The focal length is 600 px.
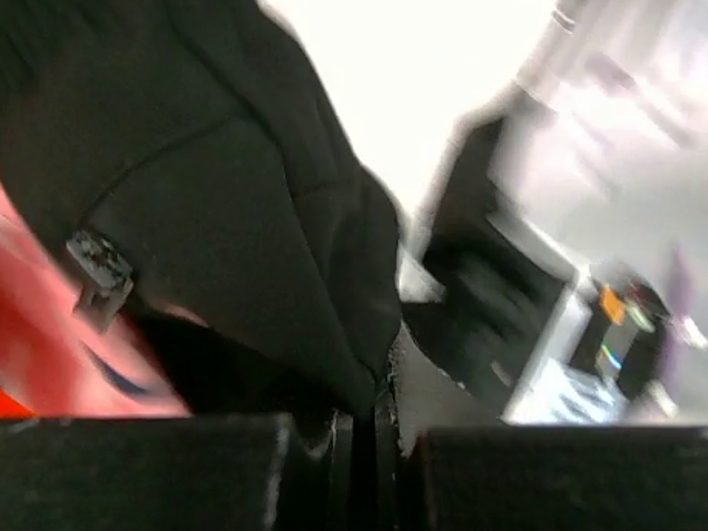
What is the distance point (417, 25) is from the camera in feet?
1.53

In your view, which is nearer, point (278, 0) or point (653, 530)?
point (653, 530)

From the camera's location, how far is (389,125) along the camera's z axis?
0.44 meters

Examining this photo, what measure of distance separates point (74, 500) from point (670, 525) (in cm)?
3.1

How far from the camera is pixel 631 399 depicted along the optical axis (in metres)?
0.35

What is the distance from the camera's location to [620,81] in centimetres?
42.4

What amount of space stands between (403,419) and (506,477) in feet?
0.15

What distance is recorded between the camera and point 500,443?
0.111 feet

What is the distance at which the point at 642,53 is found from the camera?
430mm

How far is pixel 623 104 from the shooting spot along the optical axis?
0.42 metres

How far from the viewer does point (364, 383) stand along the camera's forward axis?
0.306ft

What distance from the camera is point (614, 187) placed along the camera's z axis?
0.39 meters

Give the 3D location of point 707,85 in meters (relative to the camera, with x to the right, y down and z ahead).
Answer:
(0.251, -0.128, 0.413)

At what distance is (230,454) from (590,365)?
36.0 centimetres

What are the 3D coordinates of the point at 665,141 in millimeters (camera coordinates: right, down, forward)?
(213, -85, 401)

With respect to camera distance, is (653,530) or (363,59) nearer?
(653,530)

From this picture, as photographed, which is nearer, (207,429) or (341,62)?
(207,429)

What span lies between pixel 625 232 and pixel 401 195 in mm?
149

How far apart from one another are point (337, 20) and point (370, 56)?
0.05 meters

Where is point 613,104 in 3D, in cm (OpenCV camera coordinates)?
(18.4, -11.5, 41.8)

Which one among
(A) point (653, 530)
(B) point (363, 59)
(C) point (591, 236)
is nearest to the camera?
(A) point (653, 530)

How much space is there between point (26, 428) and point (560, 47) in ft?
1.59

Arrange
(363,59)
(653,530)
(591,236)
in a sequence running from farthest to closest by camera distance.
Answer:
1. (363,59)
2. (591,236)
3. (653,530)
